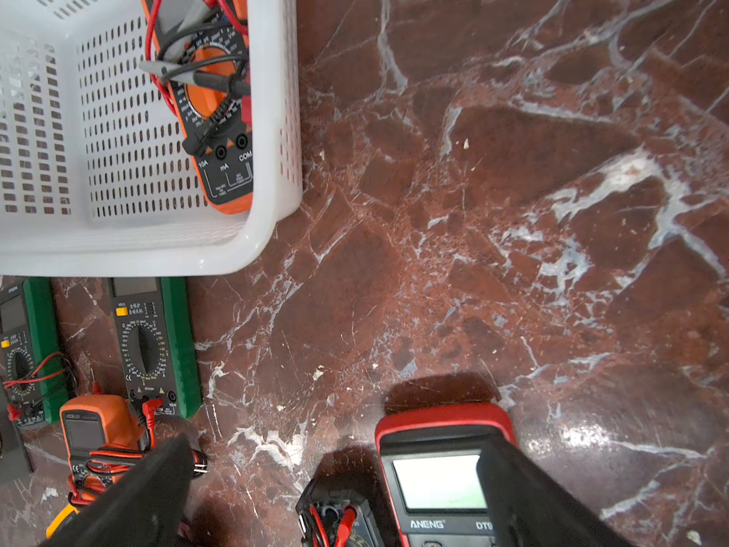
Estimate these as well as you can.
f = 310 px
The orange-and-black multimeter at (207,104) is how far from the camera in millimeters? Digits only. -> 203
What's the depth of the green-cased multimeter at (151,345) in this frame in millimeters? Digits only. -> 274
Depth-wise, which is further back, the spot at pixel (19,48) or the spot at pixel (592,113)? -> spot at pixel (19,48)
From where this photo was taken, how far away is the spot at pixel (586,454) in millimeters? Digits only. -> 208
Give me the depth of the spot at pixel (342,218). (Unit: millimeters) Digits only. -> 238
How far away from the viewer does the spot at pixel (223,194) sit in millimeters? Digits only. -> 219
